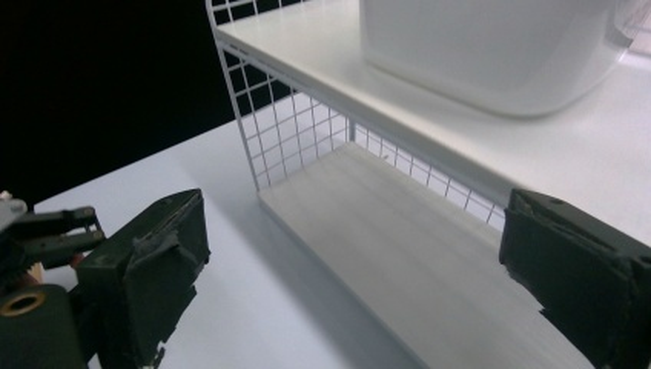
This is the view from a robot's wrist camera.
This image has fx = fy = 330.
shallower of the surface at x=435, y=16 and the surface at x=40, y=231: surface at x=435, y=16
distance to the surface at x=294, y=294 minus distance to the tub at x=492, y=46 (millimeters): 180
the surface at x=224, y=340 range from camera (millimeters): 289
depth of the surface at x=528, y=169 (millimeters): 125
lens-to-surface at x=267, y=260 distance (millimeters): 344
